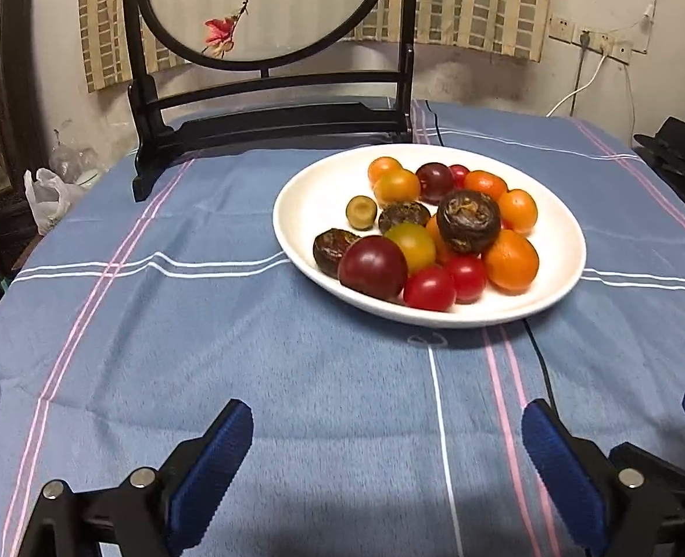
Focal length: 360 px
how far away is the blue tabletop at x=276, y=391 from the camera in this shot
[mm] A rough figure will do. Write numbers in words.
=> one hundred ninety-eight millimetres
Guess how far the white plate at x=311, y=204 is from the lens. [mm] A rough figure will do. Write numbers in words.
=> three hundred seventeen millimetres
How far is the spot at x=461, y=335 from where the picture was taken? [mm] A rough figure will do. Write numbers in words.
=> two hundred twenty millimetres
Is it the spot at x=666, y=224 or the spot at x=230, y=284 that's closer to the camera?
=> the spot at x=230, y=284
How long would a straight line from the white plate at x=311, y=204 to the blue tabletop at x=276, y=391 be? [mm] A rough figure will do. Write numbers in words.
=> one hundred seventy-seven millimetres
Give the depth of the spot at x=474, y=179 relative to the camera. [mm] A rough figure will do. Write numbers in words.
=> three hundred five millimetres
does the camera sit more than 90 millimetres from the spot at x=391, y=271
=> yes
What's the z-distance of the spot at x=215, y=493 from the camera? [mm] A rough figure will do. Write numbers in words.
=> seventy-eight millimetres
